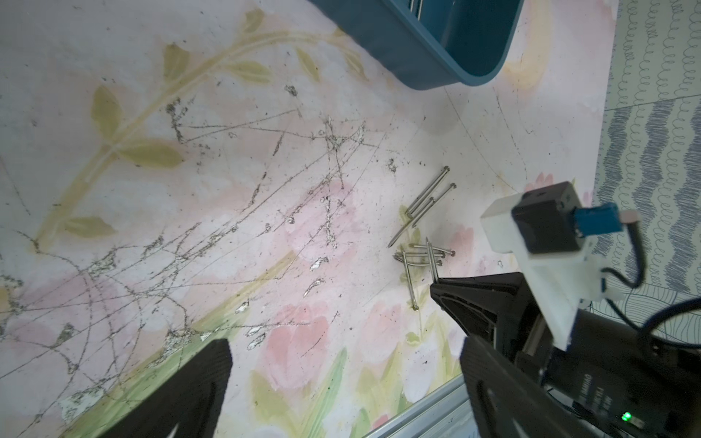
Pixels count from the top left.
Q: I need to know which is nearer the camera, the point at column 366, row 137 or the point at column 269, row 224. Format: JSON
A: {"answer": "point at column 269, row 224"}
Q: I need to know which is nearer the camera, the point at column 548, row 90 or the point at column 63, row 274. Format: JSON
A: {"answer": "point at column 63, row 274"}
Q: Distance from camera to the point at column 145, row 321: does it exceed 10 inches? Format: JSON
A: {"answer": false}
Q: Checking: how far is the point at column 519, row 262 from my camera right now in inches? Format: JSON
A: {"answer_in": 6.2}
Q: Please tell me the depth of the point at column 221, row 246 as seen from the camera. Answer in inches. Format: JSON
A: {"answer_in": 6.7}
